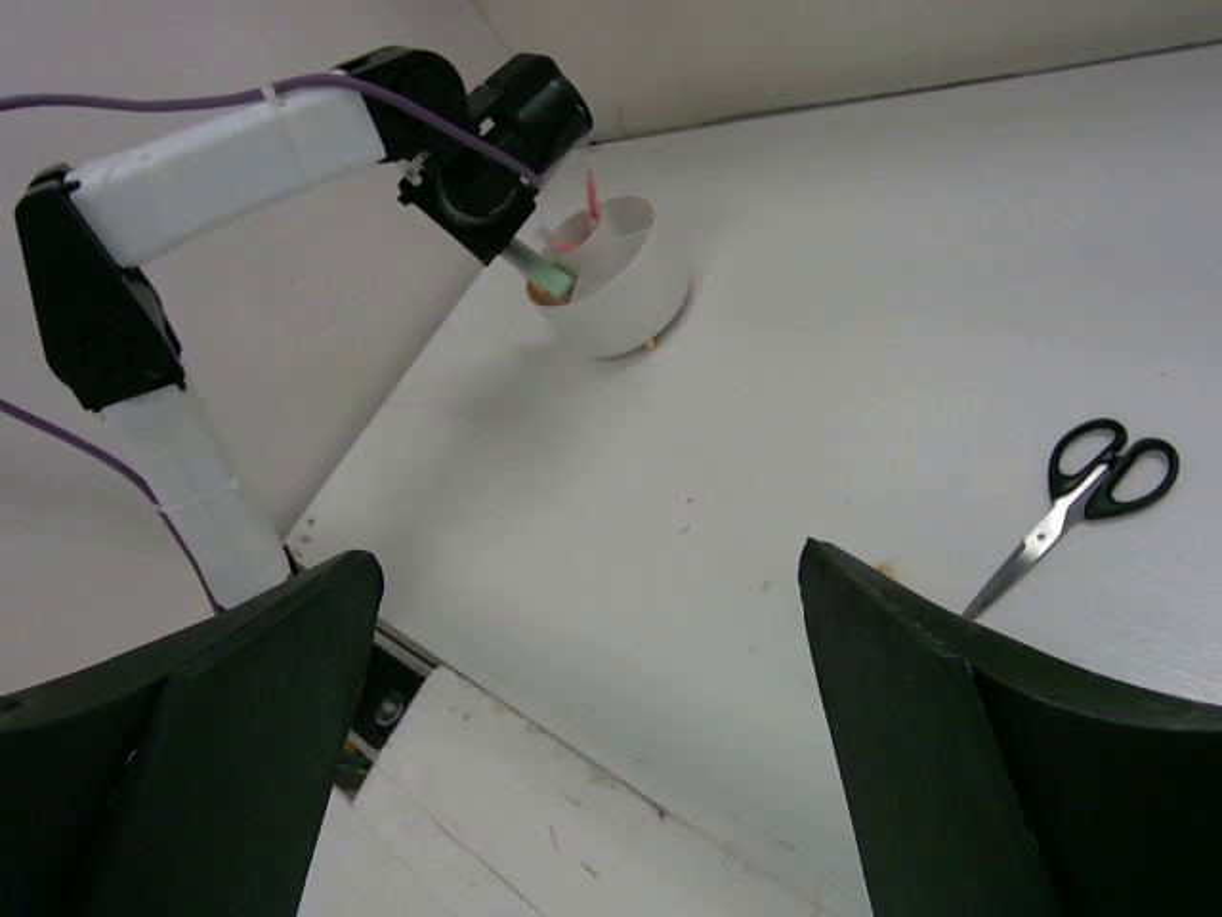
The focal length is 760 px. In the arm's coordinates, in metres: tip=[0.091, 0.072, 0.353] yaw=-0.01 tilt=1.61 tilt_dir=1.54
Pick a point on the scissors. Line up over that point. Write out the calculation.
Scissors: at (1079, 501)
Where the gripper would land: (967, 904)
Gap right in the picture ~ 0.125 m
Gap up in the picture ~ 0.190 m
Picture right, in the arm's axes = (cos(yaw), sin(yaw)) = (cos(-0.01), sin(-0.01)) = (1.000, -0.010)
Picture up, in the arm's axes = (-sin(yaw), cos(yaw)) = (0.010, 1.000)
Move = gap right * picture right + gap up * picture up = 0.125 * (1.000, -0.010) + 0.190 * (0.010, 1.000) = (0.127, 0.189) m
New position = tip + move = (0.091, 0.072) + (0.127, 0.189) = (0.218, 0.261) m
Length of the move = sqrt(0.127**2 + 0.189**2) = 0.228 m
Lined up already (within 0.02 m)? 0.228 >= 0.02, so no
